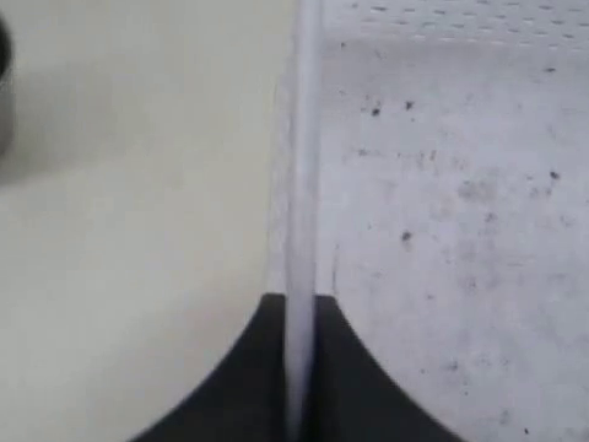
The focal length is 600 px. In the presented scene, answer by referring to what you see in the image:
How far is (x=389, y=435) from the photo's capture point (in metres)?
0.071

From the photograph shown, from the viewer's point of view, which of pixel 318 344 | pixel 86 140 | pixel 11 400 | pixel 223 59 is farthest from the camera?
pixel 223 59

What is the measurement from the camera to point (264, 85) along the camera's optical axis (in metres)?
0.408

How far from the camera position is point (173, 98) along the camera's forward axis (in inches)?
14.97

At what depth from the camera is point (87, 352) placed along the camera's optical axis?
1.040 feet

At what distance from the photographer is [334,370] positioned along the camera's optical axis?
0.088 meters

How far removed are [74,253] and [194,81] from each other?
0.443 ft

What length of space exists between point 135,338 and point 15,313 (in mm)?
62

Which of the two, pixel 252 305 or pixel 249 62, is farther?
pixel 249 62

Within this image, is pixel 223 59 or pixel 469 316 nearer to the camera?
pixel 469 316

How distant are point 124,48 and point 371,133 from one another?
0.789 ft

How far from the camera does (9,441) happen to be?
29.5cm

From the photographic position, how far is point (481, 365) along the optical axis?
181mm

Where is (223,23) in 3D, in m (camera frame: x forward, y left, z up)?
(0.411, 0.049, 0.136)

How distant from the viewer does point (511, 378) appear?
7.13 inches

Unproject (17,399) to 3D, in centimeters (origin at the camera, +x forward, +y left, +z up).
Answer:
(30.1, 13.6, -8.7)

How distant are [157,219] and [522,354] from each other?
229 millimetres
